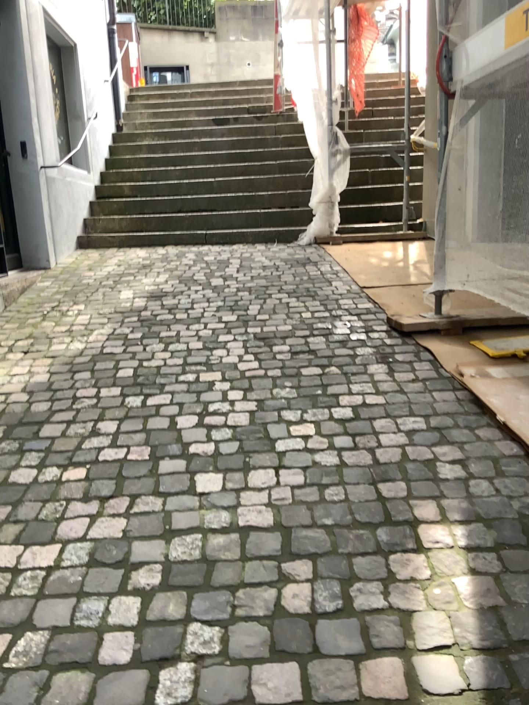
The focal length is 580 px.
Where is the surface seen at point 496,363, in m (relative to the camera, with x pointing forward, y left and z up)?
(2.48, -0.99, -0.08)

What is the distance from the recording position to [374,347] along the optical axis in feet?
9.35

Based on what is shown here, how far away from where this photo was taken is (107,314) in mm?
3537

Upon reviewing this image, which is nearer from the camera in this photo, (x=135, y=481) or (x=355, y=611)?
(x=355, y=611)

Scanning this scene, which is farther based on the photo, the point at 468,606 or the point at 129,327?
the point at 129,327

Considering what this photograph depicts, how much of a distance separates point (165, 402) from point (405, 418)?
0.96 m

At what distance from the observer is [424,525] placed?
5.25 feet

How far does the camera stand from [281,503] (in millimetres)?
1734

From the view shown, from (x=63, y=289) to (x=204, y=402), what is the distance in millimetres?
2163

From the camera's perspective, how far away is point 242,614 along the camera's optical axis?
4.41ft

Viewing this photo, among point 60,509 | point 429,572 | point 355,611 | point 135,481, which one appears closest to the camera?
point 355,611

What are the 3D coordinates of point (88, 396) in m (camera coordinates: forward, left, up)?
(2.47, 0.74, -0.22)

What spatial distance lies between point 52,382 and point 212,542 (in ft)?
4.48

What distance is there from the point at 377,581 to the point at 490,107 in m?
1.92

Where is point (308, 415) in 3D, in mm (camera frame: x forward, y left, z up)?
(2234, -174, -273)

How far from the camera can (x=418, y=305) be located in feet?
10.9

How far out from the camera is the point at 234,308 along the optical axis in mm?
3537

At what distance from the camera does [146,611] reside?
1363mm

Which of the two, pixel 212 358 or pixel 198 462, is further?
pixel 212 358

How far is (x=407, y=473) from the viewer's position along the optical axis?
1.85 metres

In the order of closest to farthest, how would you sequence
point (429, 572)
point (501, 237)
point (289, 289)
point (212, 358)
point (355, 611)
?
1. point (355, 611)
2. point (429, 572)
3. point (501, 237)
4. point (212, 358)
5. point (289, 289)

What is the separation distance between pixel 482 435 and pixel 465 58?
5.28 ft

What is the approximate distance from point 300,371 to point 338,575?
1.26 meters
